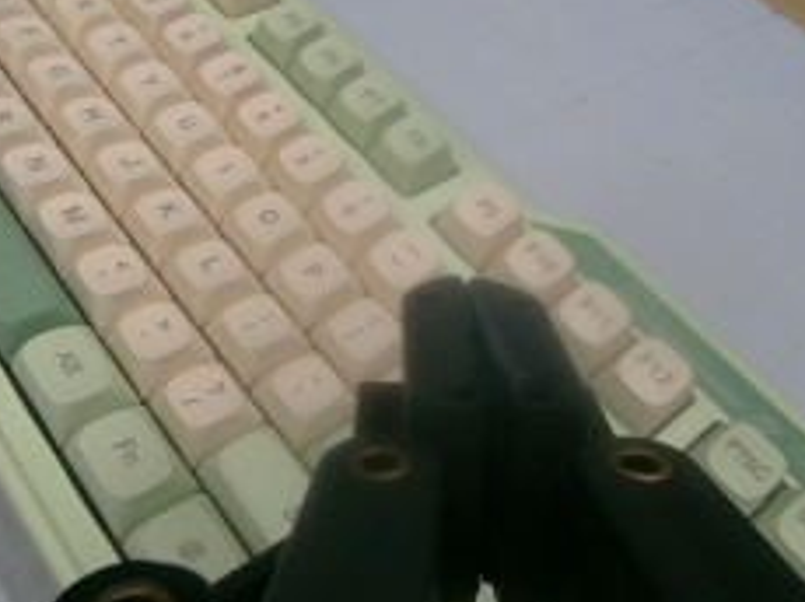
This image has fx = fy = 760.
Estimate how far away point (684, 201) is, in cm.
27.1
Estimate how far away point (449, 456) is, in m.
0.08
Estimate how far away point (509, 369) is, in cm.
8.7
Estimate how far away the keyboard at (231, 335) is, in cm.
18.4
